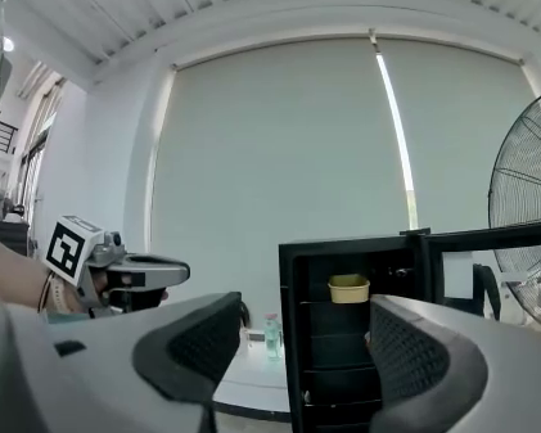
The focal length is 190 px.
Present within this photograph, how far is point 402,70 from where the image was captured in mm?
992

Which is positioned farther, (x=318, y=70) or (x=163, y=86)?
(x=163, y=86)

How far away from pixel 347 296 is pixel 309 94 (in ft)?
4.080

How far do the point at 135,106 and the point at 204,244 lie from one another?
1208 mm

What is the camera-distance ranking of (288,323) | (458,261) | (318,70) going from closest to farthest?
(458,261) < (288,323) < (318,70)

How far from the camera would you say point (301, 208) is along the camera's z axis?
43.54 inches

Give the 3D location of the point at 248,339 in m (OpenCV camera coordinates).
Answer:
(-0.148, 0.734, 1.070)

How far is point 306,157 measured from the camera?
44.15 inches

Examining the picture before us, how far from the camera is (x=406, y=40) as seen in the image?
38.75 inches

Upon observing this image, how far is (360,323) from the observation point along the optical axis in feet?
2.127

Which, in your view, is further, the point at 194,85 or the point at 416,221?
the point at 194,85

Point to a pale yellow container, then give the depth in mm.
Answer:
(348, 289), 479 mm

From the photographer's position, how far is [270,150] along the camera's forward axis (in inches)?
46.55

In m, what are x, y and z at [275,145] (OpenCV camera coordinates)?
(0.025, -0.444, 1.177)

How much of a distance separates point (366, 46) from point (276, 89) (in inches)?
32.05

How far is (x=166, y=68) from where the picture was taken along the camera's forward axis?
1407 mm

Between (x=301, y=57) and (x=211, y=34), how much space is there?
787 millimetres

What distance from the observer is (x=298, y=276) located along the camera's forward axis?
518 millimetres

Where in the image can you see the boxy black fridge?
(336, 423)
